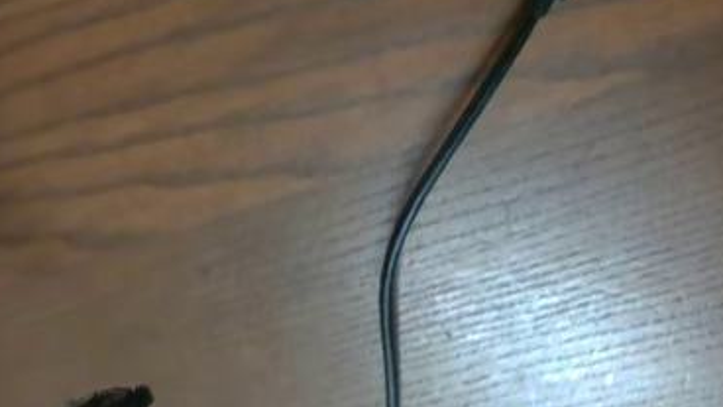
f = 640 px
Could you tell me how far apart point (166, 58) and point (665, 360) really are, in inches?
7.7
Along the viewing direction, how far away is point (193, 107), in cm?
21.8
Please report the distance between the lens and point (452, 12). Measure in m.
0.188
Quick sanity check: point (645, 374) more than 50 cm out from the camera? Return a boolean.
False
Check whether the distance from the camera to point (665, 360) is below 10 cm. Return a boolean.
False
